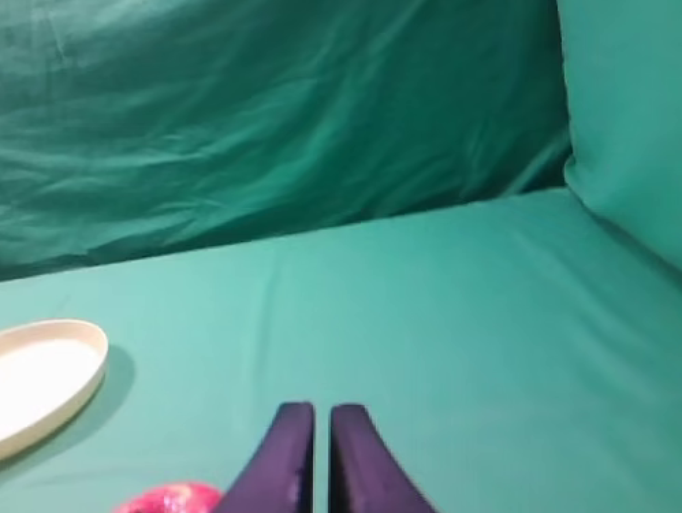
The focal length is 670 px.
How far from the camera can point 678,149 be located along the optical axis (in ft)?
1.501

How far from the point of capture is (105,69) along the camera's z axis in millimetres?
705

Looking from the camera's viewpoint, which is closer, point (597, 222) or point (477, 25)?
point (597, 222)

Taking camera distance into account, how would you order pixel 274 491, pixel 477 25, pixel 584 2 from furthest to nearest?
pixel 477 25 → pixel 584 2 → pixel 274 491

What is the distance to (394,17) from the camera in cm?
67.5

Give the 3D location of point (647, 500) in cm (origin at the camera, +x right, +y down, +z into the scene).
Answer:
(15.0, 11.9, 33.8)

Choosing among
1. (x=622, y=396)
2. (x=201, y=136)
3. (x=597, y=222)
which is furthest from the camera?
(x=201, y=136)

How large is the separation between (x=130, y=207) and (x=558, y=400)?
53.6 cm

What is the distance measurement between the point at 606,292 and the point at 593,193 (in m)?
0.141

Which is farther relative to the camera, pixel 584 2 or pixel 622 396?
pixel 584 2

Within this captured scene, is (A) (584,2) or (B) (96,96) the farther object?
(B) (96,96)

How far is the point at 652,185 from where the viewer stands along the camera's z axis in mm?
506

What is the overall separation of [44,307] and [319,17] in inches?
16.15

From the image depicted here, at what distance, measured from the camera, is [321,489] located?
1.259 feet

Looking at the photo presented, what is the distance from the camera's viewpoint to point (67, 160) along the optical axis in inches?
29.53

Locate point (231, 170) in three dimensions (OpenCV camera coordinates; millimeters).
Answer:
(-122, -96, 747)

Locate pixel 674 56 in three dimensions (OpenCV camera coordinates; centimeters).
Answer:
(21.2, -12.7, 44.4)

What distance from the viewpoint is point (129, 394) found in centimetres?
51.1

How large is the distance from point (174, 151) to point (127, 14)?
0.145m

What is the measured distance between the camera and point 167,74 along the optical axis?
2.316 ft

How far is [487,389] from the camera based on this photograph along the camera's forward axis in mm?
436

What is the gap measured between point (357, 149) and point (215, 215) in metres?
0.180

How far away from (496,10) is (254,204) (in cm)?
32.1
